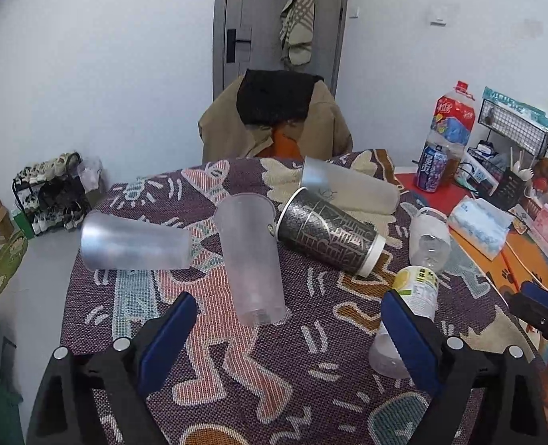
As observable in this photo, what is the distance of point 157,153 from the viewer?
157.5 cm

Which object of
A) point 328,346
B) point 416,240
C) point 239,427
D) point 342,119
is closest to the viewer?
point 239,427

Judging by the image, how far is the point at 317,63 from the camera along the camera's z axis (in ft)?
4.844

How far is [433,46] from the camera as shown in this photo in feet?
2.448

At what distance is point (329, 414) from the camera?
0.189m

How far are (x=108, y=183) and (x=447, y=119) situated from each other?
6.654 feet

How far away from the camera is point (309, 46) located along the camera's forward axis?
1.261 m

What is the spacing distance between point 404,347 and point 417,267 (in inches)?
8.77

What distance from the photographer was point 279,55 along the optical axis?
54.38 inches

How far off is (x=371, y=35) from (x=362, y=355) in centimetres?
165.7

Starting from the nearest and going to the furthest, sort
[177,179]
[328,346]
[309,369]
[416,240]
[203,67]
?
[309,369]
[328,346]
[416,240]
[177,179]
[203,67]

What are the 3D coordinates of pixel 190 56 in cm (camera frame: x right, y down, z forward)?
(-53.9, -104.0, 122.7)

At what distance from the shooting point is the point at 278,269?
285 mm

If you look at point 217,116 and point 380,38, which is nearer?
point 217,116

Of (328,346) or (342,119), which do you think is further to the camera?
(342,119)

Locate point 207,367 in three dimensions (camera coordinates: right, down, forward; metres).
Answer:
(-0.075, 0.157, 0.227)

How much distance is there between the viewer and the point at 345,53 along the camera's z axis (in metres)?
1.401

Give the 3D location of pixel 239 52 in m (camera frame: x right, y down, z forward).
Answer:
(-0.238, -1.097, 1.298)

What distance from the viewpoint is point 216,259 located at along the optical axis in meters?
0.345

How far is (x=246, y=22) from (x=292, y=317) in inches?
65.10

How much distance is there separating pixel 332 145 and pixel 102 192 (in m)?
1.583

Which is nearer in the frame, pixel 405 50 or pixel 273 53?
pixel 405 50

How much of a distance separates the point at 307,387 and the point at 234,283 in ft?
0.462
